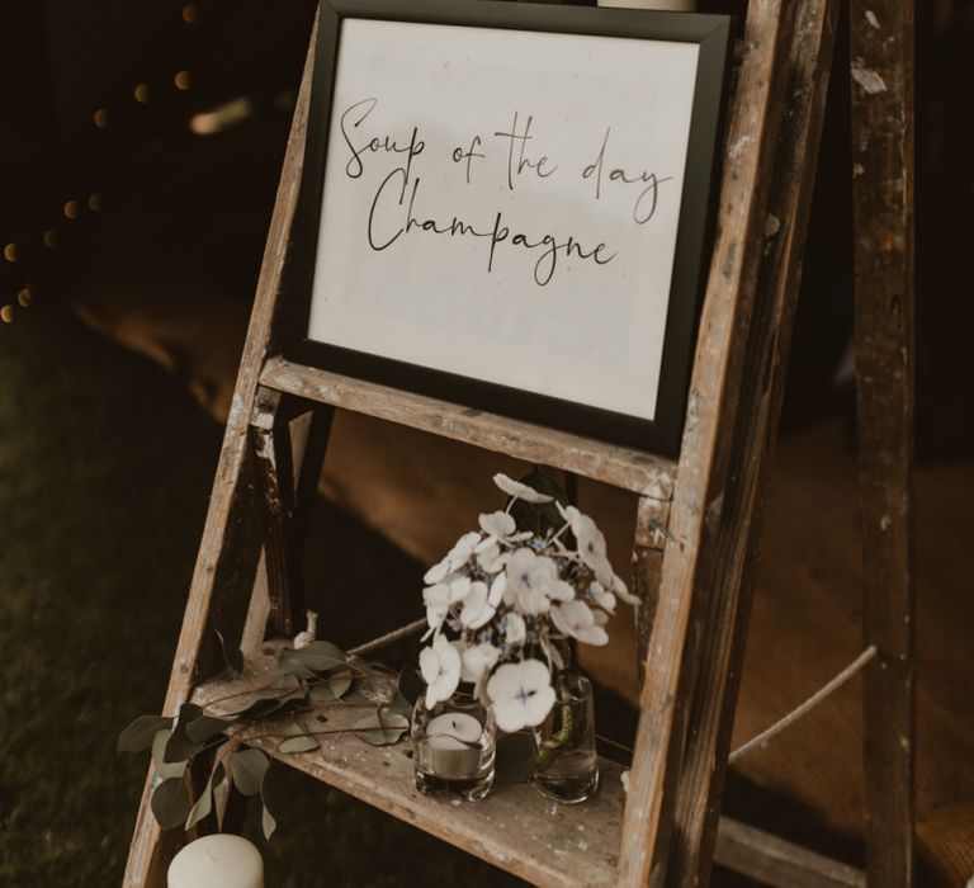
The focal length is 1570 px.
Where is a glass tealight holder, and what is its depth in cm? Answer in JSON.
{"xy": [454, 746], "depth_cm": 107.2}
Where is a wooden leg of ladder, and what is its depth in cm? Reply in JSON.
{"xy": [225, 495], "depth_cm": 115.0}
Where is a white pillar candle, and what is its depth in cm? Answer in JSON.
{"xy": [217, 864], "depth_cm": 113.0}
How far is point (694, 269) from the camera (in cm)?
96.9
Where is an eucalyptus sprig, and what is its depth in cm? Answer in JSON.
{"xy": [260, 721], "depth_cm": 114.0}
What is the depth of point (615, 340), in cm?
100.1
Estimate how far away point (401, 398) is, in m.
1.07
